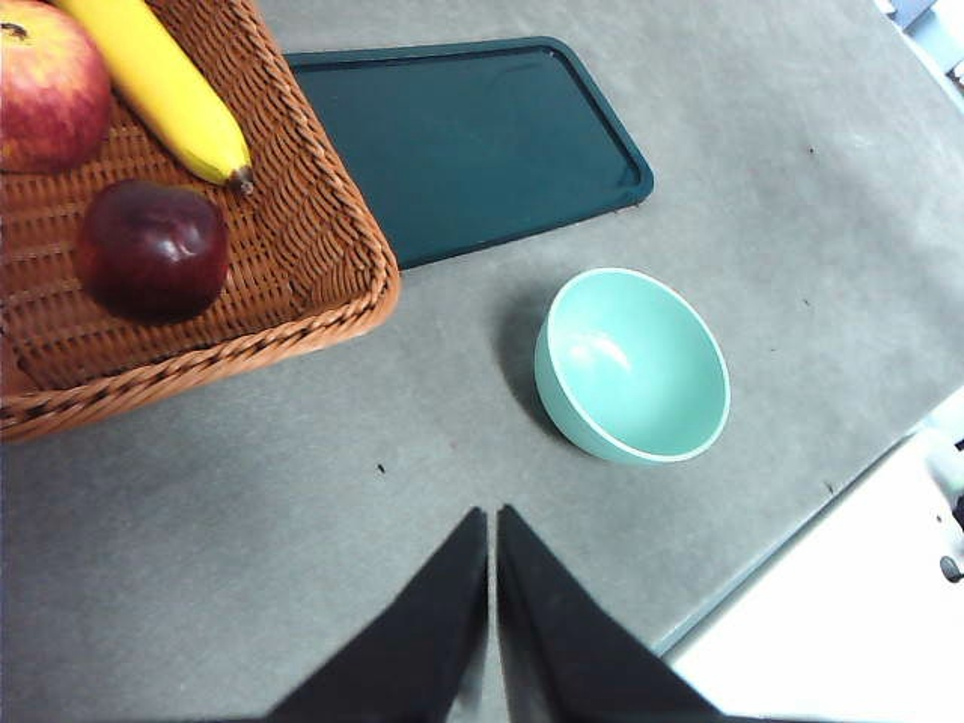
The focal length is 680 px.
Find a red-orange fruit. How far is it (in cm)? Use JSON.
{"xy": [50, 85], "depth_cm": 29.3}
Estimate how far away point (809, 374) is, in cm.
52.6
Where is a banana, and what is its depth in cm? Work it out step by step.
Pixel: (163, 89)
Opposite edges: (134, 110), (193, 64)
Apparent size = √((193 − 134)² + (110 − 64)²) = 75 px
Physical size ≈ 3.8 cm
Depth = focal length × physical size ÷ apparent size = 680 × 3.8 ÷ 75 = 34.5 cm
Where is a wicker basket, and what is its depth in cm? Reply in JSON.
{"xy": [326, 226], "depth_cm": 35.0}
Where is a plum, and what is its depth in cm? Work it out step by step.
Pixel: (151, 249)
Opposite edges: (139, 323), (165, 184)
Apparent size = √((165 − 139)² + (323 − 184)²) = 141 px
Physical size ≈ 6.2 cm
Depth = focal length × physical size ÷ apparent size = 680 × 6.2 ÷ 141 = 29.9 cm
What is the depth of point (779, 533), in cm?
44.5
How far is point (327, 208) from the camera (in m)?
0.347
